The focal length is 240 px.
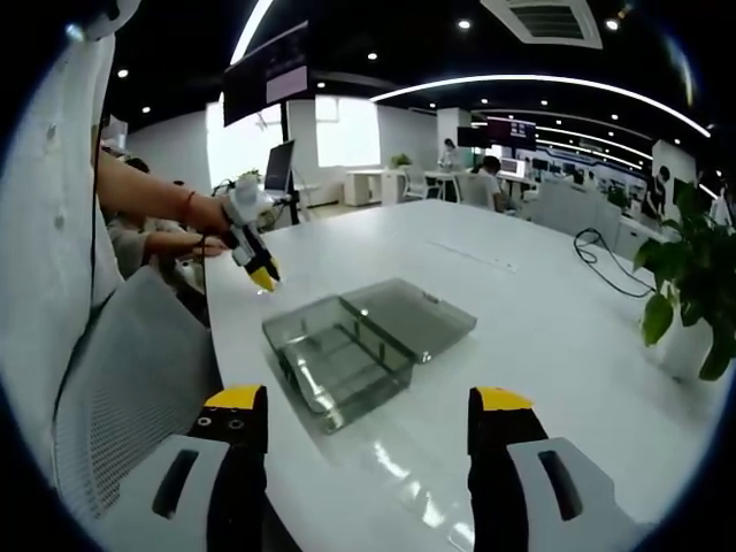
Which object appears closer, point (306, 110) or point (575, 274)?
point (575, 274)

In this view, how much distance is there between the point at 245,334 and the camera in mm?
335

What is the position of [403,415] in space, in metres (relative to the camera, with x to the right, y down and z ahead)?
(0.034, 0.135, 0.216)

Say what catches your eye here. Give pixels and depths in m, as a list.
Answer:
- box [339, 351]: 0.301 m

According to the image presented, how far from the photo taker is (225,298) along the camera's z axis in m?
0.434

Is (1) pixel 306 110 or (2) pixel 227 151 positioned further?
(1) pixel 306 110

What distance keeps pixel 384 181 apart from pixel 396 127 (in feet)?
8.424

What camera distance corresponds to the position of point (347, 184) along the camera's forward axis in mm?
4886

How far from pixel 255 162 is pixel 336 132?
1.898m

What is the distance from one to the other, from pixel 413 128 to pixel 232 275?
6627 millimetres

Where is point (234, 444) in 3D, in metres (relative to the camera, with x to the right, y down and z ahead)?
(-0.063, 0.076, 0.082)

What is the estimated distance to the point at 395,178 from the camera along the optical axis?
3768mm

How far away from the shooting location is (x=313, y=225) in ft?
2.873

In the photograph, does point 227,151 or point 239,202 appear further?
point 227,151

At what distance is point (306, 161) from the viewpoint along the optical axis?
4.600 metres

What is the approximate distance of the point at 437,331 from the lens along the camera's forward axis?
0.958 feet

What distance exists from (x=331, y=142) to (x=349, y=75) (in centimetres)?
162.0

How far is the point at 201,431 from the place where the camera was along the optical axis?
0.084 metres
